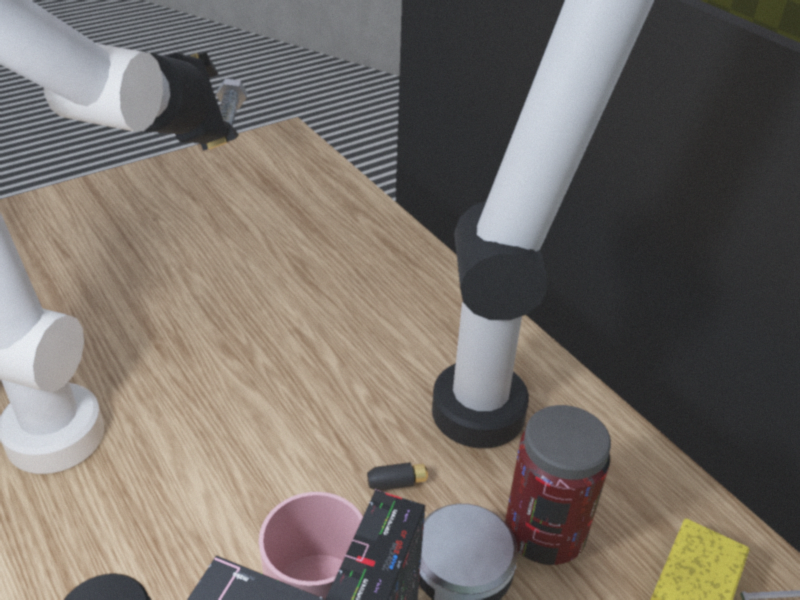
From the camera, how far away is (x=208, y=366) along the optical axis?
0.88 metres

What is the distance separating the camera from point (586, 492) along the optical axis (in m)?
0.64

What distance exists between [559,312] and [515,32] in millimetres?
400

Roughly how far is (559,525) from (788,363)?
1.311ft

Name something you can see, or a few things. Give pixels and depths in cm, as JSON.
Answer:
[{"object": "jar", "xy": [557, 483], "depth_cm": 63.8}, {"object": "plug", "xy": [396, 476], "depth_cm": 75.3}]

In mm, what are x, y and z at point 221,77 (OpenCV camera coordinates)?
(-689, -859, 3239)

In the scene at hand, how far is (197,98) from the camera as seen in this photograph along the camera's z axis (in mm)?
823

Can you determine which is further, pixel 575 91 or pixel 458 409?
pixel 458 409

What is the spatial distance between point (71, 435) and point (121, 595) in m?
0.27

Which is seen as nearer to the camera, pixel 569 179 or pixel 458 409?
pixel 569 179

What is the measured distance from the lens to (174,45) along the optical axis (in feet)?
11.31

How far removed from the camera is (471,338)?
0.74 m

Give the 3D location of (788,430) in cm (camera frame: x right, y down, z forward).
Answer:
(43.8, 14.7, 94.6)

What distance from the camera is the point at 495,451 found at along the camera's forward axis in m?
0.80

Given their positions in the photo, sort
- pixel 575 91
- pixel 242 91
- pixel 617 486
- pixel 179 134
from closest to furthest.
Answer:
pixel 575 91 → pixel 617 486 → pixel 179 134 → pixel 242 91

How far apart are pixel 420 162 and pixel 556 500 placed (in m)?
0.86

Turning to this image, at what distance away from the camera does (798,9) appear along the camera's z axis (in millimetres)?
1453

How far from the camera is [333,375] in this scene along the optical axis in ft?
2.87
